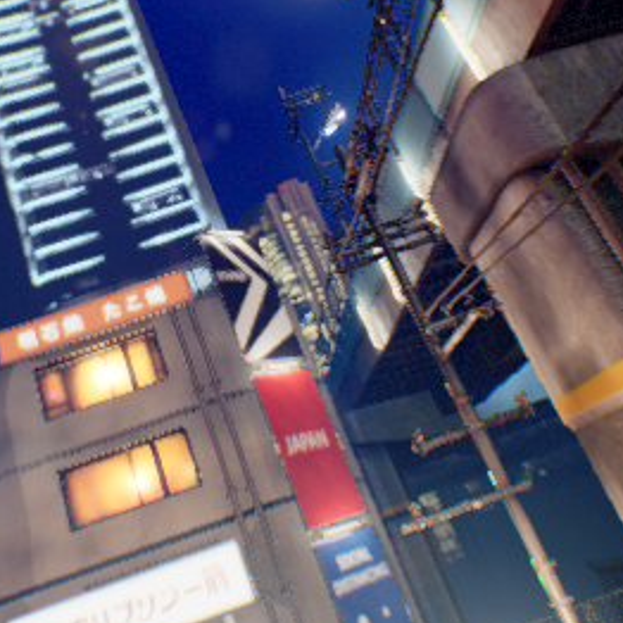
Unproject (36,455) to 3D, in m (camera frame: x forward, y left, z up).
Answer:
(20.93, 7.69, -3.92)

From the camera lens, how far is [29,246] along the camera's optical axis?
52.2m

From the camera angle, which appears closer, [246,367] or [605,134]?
[605,134]

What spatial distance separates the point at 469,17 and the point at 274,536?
13.9 m

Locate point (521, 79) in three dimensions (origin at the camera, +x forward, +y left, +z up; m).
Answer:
(11.09, -2.92, 3.36)

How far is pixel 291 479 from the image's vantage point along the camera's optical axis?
2163 centimetres

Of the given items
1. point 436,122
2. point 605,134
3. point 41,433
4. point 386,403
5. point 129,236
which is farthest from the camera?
point 129,236

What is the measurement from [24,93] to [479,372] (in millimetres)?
43622

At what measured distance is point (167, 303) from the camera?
73.1ft

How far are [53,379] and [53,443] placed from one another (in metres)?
2.03

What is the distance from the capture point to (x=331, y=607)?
20.7 meters

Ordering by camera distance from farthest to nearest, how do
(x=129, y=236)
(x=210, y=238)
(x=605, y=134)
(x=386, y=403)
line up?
1. (x=129, y=236)
2. (x=386, y=403)
3. (x=210, y=238)
4. (x=605, y=134)

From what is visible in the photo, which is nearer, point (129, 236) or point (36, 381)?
point (36, 381)

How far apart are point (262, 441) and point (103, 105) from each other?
42258mm

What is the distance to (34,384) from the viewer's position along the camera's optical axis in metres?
21.5

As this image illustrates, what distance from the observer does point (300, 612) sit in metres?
20.3

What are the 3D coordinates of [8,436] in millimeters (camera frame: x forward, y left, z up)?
(21019, 8585, -3461)

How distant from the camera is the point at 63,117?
182 ft

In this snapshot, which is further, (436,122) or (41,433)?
(41,433)

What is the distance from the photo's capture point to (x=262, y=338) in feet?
77.0

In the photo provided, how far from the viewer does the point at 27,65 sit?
2238 inches

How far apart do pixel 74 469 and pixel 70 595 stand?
10.5 ft

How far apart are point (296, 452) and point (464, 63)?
1266 centimetres
